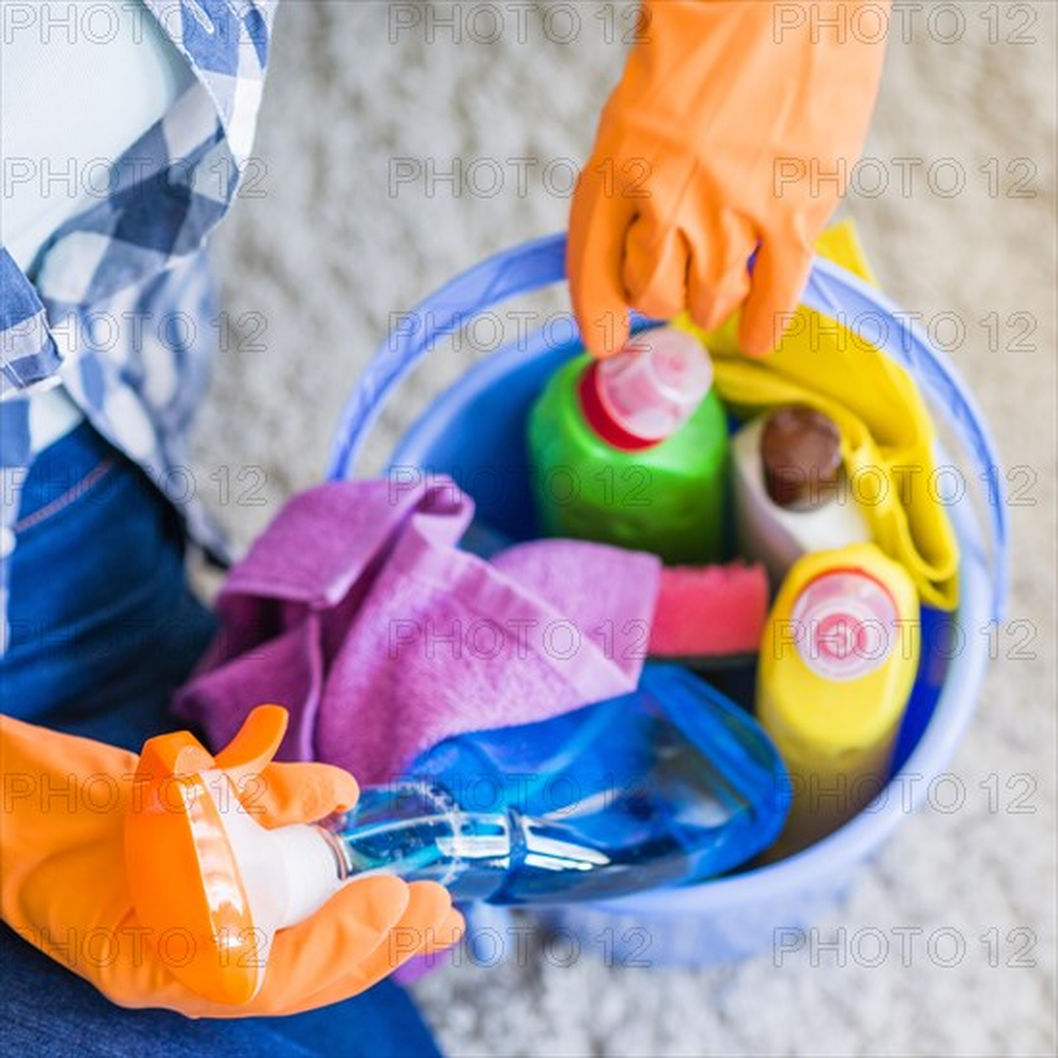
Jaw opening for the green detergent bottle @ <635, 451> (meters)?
Approx. 0.096 m
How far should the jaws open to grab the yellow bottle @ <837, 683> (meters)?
Approx. 0.066 m
